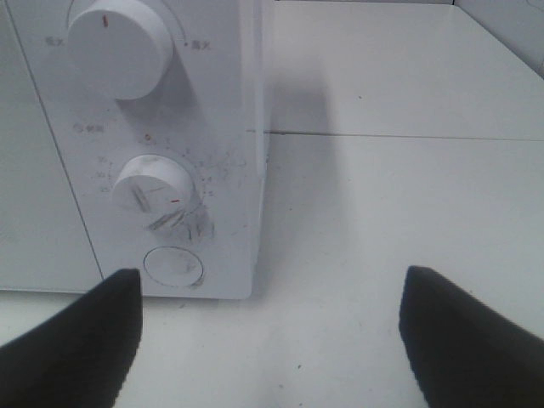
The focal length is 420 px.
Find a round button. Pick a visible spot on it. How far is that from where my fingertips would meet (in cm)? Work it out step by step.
Where the fingertips would meet: pixel (272, 298), depth ≈ 12.0 cm
Round button: pixel (174, 266), depth ≈ 25.6 cm
Forward = object depth - fingertip depth = 25.6 - 12.0 = 13.6 cm
Right of the fingertips ≈ -5.9 cm
Down from the fingertips ≈ 1.6 cm
Straight-line distance = √(forward² + right² + down²) = √(13.6² + (-5.9)² + 1.6²) = 14.9 cm
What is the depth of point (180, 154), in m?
0.21
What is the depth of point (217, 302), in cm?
29.4
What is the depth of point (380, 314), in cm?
29.1
